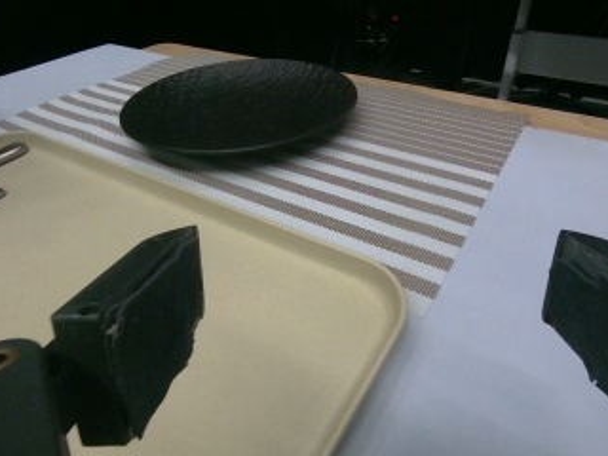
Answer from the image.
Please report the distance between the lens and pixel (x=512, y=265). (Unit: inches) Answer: roughly 8.8 inches
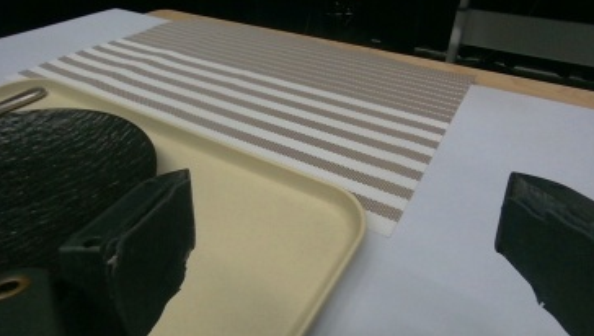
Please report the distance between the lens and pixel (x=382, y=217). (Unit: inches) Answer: roughly 8.8 inches
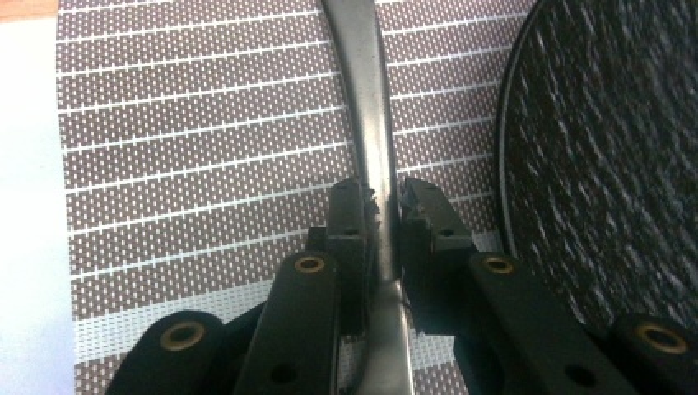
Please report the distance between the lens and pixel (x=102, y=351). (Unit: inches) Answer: roughly 3.8 inches
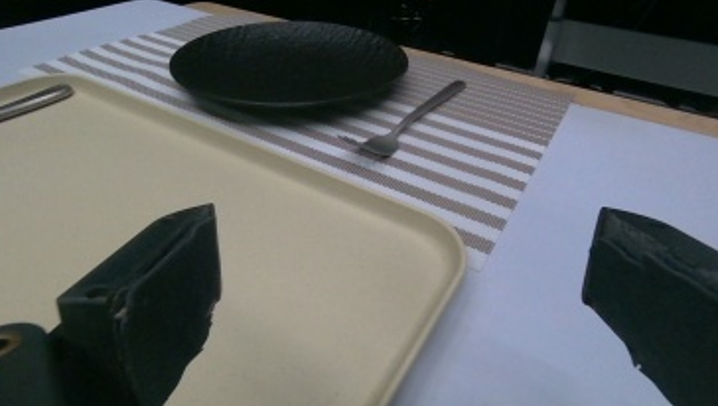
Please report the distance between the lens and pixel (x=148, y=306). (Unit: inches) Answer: roughly 2.5 inches
